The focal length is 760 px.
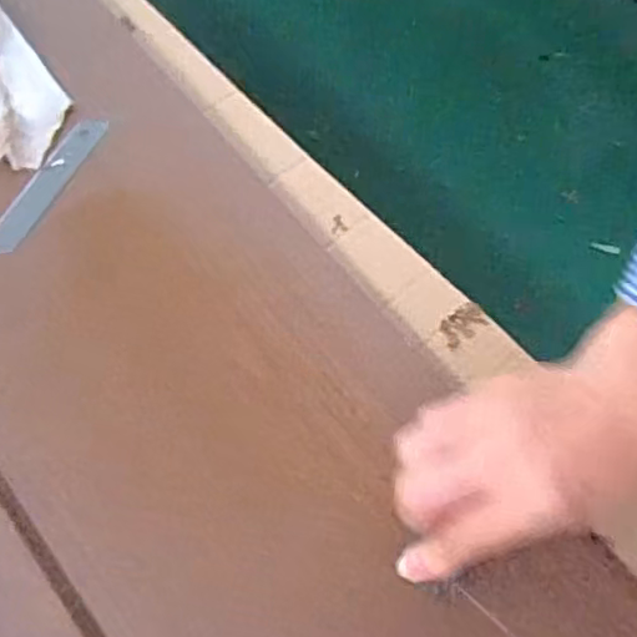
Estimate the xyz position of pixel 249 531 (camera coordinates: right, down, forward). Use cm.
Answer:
(-3.2, 10.0, 35.6)

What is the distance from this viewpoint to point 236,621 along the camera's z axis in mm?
338

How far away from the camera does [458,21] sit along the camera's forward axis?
1.864 m

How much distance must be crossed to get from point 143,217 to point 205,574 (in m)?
0.191

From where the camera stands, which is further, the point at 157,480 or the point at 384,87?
the point at 384,87

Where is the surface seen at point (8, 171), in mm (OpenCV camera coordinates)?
(-174, -83, 417)

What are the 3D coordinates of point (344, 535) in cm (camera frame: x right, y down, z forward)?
(1.2, 10.2, 35.8)

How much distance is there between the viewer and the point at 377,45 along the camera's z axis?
1.943m

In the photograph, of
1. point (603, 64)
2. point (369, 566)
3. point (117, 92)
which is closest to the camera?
point (369, 566)

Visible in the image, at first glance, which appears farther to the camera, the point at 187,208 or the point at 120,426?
the point at 187,208

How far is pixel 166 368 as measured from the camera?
0.381 meters

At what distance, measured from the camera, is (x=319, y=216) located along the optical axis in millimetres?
459

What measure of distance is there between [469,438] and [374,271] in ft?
0.495

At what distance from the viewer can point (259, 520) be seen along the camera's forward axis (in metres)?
0.358

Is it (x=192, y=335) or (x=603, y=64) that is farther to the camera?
(x=603, y=64)

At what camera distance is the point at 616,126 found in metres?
1.623

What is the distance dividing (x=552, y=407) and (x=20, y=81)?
13.64 inches

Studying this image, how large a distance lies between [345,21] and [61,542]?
183.2cm

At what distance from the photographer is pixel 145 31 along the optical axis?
50.5 cm

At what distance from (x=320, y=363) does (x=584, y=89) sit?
1.477m

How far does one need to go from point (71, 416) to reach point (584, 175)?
1.459 meters

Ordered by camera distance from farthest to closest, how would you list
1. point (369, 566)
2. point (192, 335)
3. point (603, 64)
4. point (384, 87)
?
point (384, 87)
point (603, 64)
point (192, 335)
point (369, 566)

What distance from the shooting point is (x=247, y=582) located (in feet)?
1.134
